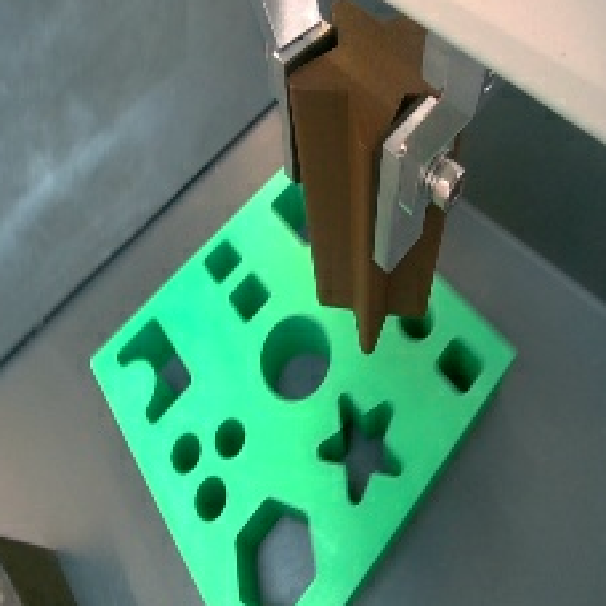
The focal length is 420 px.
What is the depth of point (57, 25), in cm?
40.1
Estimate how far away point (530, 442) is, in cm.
30.9
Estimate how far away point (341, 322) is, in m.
0.312
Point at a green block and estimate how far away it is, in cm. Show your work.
Location: (208, 400)
Edge pixels: (137, 315), (410, 510)
Span in pixels = sqrt((410 - 137)**2 + (510 - 315)**2) = 335 px
Actual span ~ 23.6 cm
Depth = focal length * actual span / span in pixels = 420 * 23.6 / 335 = 29.6 cm
